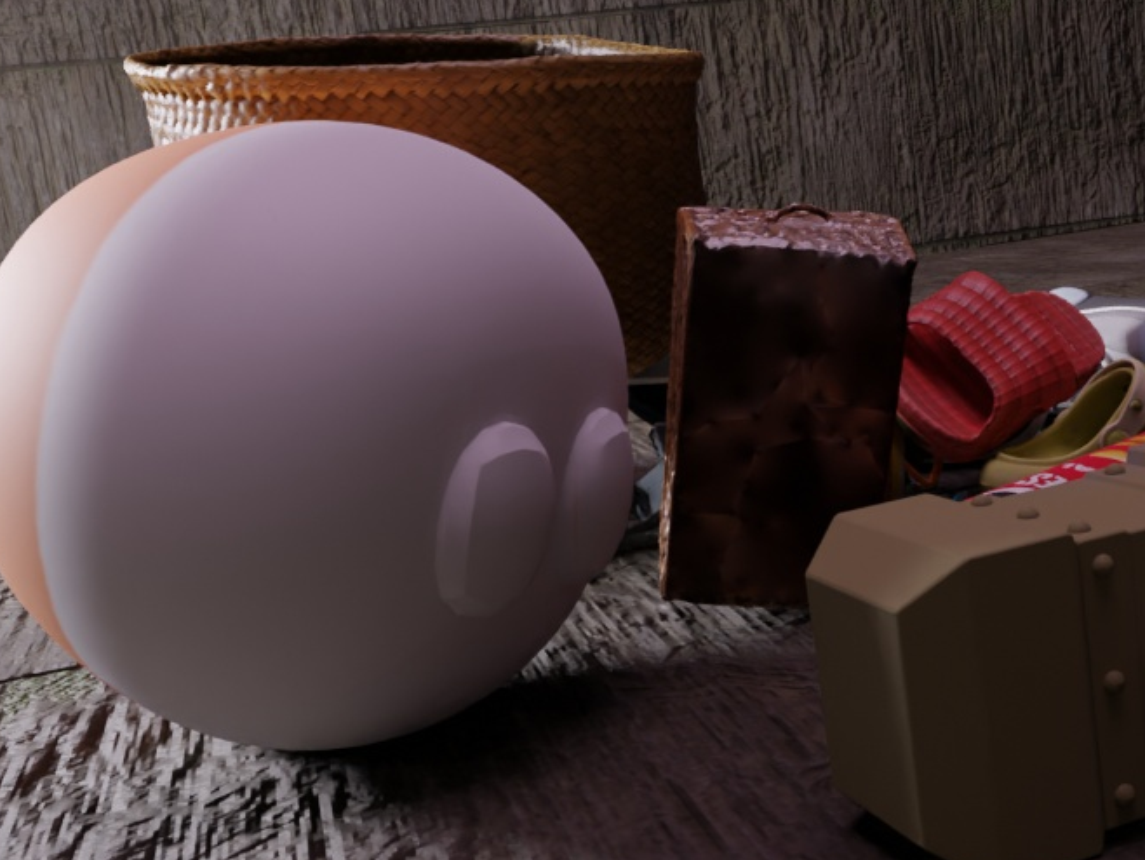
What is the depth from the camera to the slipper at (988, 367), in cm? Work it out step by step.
Edges: (906, 427), (1074, 305)
True size across the view: about 12.9 cm
Size in pixels = sqrt((1074 - 906)^2 + (427 - 305)^2) = 208 px
Focal length: about 1600 px
Distance from the camera = focal length * true size / size in pixels = 1600 * 12.9 / 208 = 99.2 cm
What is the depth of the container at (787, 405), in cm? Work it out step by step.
Edges: (798, 204), (775, 607)
True size across the view: about 20.0 cm
Size in pixels = sqrt((798 - 775)^2 + (607 - 204)^2) = 404 px
Distance from the camera = focal length * true size / size in pixels = 1600 * 20.0 / 404 = 79.2 cm
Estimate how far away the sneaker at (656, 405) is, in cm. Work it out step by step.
Edges: (631, 408), (1062, 408)
True size across the view: about 28.7 cm
Size in pixels = 1062 - 631 = 431 px
Distance from the camera = focal length * true size / size in pixels = 1600 * 28.7 / 431 = 106.5 cm
